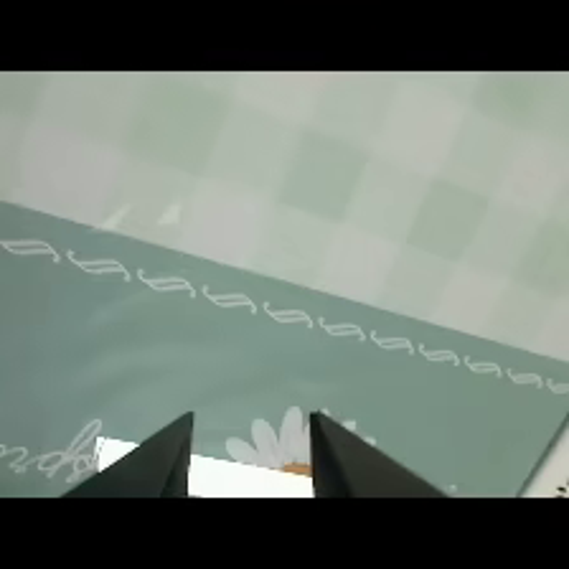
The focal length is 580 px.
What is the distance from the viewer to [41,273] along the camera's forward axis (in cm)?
28.8

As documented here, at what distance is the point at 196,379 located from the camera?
1.091 ft

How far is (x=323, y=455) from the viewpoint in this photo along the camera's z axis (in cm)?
17.4

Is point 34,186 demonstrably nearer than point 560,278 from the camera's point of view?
Yes

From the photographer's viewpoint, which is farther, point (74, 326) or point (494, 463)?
point (494, 463)

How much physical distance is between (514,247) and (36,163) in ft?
0.885

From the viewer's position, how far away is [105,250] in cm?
29.1

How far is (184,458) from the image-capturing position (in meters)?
0.175

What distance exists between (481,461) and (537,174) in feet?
0.649

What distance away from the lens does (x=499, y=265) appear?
0.350m

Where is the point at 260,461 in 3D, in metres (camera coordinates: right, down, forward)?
(0.008, 0.090, 0.365)

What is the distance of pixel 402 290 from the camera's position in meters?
0.342

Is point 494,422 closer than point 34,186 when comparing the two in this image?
No

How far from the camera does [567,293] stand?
371 mm

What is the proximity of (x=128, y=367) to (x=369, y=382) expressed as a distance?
0.485ft

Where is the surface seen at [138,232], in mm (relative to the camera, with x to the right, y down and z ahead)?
(-54, -42, 292)

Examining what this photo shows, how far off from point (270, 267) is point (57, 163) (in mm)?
119

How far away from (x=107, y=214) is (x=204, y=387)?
113 mm

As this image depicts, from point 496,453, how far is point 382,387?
11.4 centimetres

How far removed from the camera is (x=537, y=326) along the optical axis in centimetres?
37.6

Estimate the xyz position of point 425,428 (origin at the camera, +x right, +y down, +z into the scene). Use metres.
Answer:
(0.119, 0.074, 0.387)
